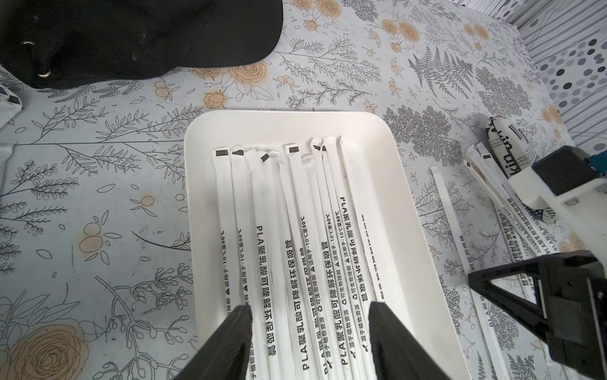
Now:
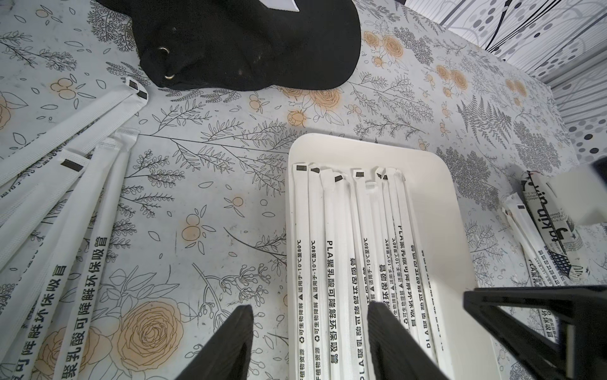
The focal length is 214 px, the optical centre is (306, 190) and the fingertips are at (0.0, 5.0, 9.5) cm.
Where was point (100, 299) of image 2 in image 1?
out of view
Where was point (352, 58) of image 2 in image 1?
[274, 24]
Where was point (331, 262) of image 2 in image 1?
[262, 249]
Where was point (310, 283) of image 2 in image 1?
[239, 275]
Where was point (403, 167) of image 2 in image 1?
[342, 134]
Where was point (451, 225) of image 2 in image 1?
[398, 187]
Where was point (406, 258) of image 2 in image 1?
[351, 230]
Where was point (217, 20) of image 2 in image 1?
[84, 0]
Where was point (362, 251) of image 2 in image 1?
[299, 231]
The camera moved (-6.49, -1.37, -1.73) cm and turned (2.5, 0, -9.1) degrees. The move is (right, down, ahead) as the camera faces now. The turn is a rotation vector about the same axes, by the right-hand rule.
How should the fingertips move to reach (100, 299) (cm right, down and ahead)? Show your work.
Match in image 1: out of view, so can't triangulate
Depth ≈ 13.6 cm
Right of the camera ≈ -13.1 cm
Down from the camera ≈ 6.5 cm
Offset = (right, down, depth) - fingertips = (-13.1, 6.5, 13.6) - (0.0, 5.0, 9.5) = (-13.1, 1.5, 4.1) cm
Would the fingertips close on that exact spot? no
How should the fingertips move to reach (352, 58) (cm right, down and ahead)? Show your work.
Match in image 1: (274, 24)
Lens distortion: small
Without the rotation = (274, 24) rotated by (-2.5, 0, 9.1) degrees = (300, 36)
Parallax in x = 300 - 352 = -52 px
Pixels from centre = 300 - 306 = -6 px
Depth = (focal length · move right - pixels from centre · move ahead) / parallax = (214 · (-6.49) - (-6) · (-1.73)) / (-52) = (-1388.86 - 10.38) / (-52) = -1399.24 / (-52) = 26.9 cm
Right of the camera ≈ 5.8 cm
Down from the camera ≈ -15.6 cm
Offset = (right, down, depth) - fingertips = (5.8, -15.6, 26.9) - (0.0, 5.0, 9.5) = (5.8, -20.6, 17.4) cm
Would the fingertips close on that exact spot? no
